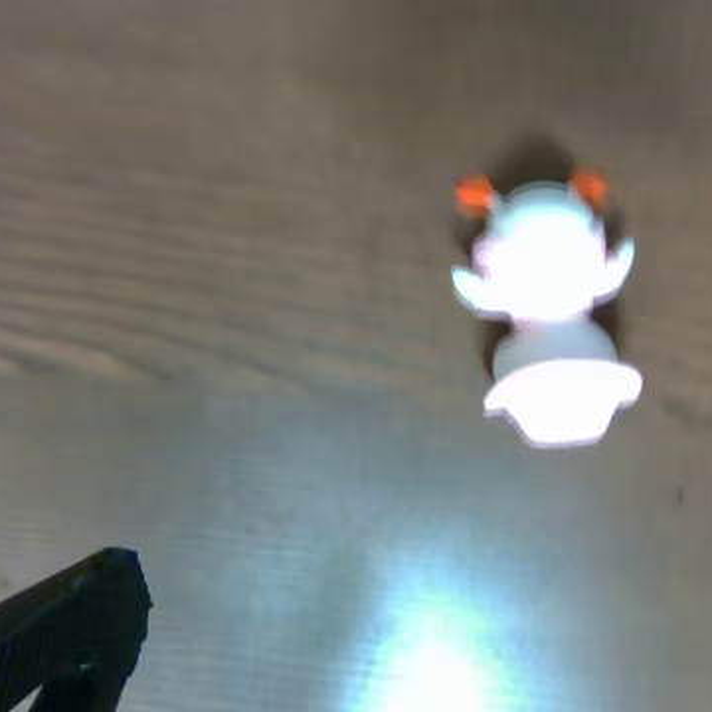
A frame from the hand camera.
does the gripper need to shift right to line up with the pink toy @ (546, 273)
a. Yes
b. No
a.

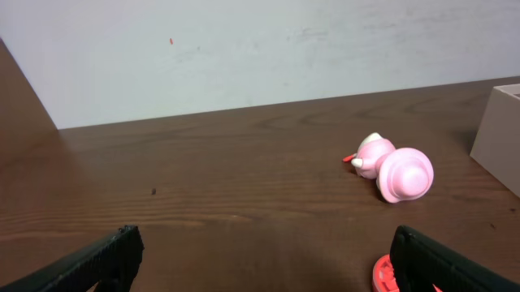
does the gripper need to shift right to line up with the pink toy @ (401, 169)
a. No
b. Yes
b.

